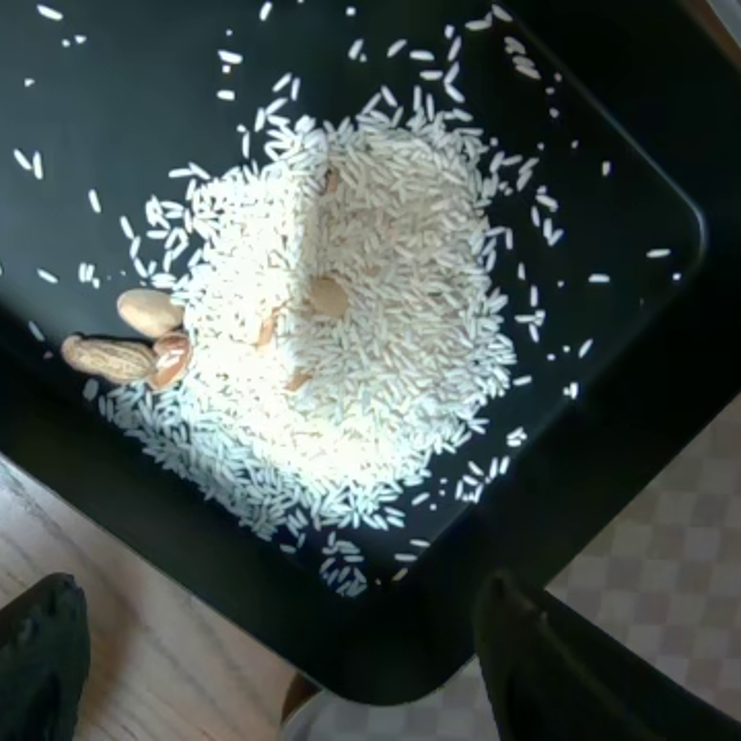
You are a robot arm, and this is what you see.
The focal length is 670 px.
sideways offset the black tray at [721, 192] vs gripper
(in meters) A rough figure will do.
0.13 meters right

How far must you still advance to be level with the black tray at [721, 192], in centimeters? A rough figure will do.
About 12 centimeters

